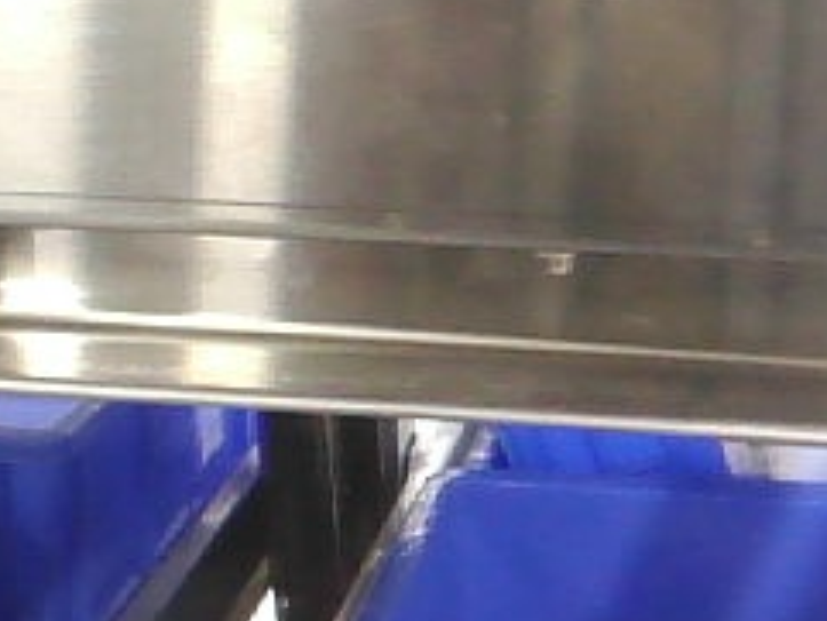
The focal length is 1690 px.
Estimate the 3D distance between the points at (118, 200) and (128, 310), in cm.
4.5
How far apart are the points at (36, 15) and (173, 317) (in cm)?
6.8
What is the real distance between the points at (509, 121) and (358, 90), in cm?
2.5
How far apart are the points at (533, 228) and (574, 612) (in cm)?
67.0
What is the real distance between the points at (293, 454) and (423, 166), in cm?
105.2
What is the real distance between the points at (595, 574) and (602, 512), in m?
0.034
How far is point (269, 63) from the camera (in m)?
0.266
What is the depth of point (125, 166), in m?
0.274
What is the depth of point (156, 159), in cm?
27.3
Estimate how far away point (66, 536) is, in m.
0.975
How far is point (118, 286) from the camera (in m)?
0.313
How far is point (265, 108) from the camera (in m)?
0.268
